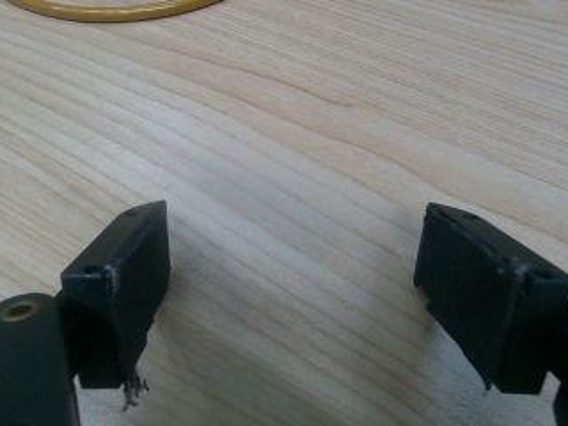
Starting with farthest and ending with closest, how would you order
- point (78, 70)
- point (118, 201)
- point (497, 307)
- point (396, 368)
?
point (78, 70), point (118, 201), point (396, 368), point (497, 307)

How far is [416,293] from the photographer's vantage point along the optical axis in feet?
0.384

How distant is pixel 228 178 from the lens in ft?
0.432

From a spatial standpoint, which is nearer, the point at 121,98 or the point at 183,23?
the point at 121,98

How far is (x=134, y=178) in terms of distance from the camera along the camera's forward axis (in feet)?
0.429

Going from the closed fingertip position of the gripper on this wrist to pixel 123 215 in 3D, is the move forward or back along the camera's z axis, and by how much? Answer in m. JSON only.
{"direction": "back", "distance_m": 0.031}

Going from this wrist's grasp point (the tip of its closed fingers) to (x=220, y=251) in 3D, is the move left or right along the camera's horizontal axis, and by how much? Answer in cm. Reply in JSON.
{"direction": "left", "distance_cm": 2.0}

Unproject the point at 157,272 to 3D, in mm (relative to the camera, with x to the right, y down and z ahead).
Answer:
(-28, 13, 84)

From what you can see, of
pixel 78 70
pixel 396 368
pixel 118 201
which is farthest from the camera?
pixel 78 70

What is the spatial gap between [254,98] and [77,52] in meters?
0.080

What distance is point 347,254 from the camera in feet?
0.398

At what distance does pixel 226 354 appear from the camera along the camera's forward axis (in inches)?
4.18

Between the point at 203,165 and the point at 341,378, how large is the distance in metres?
0.080

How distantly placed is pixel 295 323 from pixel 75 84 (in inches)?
4.96

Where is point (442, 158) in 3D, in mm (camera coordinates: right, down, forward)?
(55, -19, 139)

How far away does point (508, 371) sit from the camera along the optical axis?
70mm

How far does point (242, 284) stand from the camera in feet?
0.378

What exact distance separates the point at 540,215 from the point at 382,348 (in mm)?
70

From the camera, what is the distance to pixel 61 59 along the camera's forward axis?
15.4cm

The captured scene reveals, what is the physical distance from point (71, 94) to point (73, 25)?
0.135 ft

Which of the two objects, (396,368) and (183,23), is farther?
(183,23)

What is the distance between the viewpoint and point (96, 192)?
0.127 m

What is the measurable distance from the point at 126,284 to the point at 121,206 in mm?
66

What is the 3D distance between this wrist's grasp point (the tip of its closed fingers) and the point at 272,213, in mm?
16

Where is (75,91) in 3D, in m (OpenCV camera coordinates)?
(-0.083, -0.048, 0.147)

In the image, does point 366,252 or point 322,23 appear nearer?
point 366,252

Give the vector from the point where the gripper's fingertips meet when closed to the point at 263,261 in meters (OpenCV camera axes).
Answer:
(-0.007, 0.009, 0.006)
